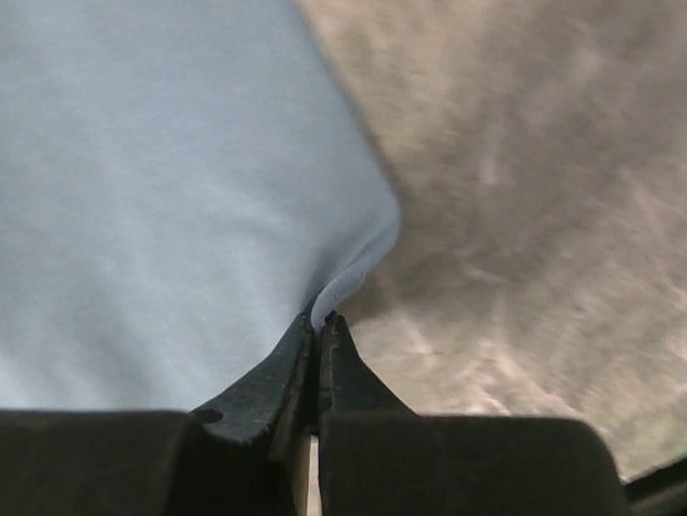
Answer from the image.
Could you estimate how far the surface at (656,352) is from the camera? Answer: about 0.138 m
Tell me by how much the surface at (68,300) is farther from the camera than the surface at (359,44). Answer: about 0.050 m
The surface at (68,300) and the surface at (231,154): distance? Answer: about 0.085 m
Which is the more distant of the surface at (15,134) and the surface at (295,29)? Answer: the surface at (15,134)
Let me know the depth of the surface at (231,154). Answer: about 0.132 m
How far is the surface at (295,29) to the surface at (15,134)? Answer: about 0.090 m
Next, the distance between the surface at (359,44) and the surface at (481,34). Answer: about 0.028 m
